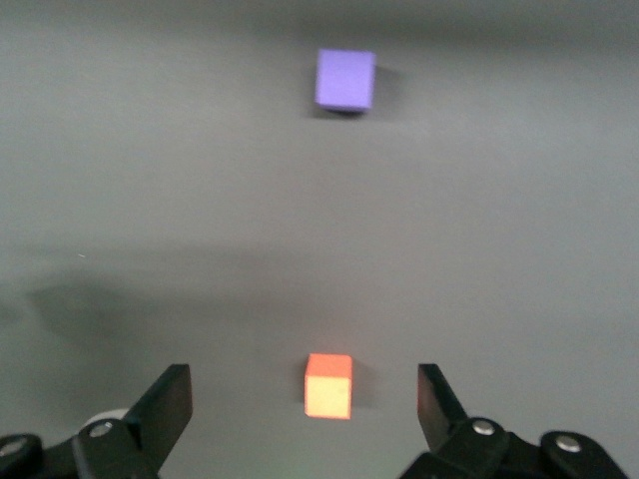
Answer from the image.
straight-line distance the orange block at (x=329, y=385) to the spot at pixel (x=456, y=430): 45 centimetres
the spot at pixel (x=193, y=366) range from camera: 61 centimetres
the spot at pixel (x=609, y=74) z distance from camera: 47 centimetres
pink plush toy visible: No
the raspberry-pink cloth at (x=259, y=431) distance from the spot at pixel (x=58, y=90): No raspberry-pink cloth in view
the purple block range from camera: 45 centimetres
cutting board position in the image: Not visible
